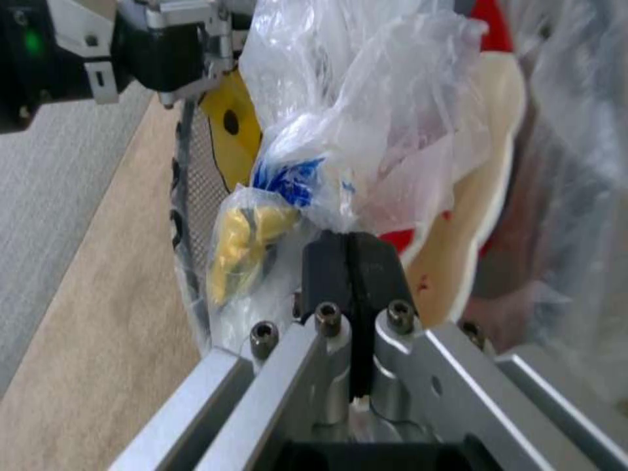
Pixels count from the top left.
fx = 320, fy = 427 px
Estimate depth: the spot at pixel (185, 171). Measure in centimeters. A rough figure will do.
=> 19
Please report the distance between the lens and the spot at pixel (201, 151). Measure in centimeters. A rough figure will do.
=> 20
